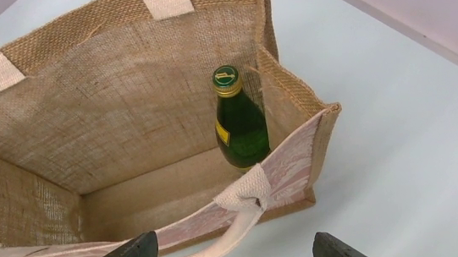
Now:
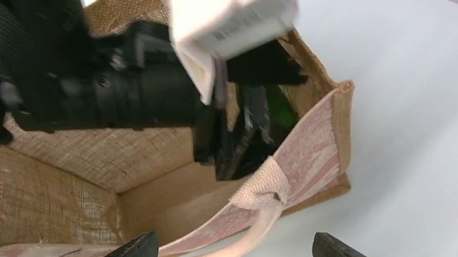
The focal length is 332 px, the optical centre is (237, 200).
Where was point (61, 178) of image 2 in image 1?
[22, 178]
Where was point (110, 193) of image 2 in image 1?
[73, 194]
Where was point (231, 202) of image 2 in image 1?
moved
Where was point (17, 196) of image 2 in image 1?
out of view
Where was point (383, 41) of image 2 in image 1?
[351, 65]
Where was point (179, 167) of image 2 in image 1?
[148, 172]
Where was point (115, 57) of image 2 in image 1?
moved
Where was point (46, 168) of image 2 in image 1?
[7, 167]
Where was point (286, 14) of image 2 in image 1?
moved
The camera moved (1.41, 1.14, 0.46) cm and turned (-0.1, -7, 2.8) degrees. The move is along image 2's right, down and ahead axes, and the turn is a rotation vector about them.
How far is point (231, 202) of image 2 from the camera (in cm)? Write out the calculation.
Same point in image 1: it moved, so can't triangulate
Estimated depth ≈ 20.7 cm
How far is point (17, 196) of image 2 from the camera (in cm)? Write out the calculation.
Same point in image 1: out of view, so can't triangulate
Estimated depth ≈ 30.6 cm
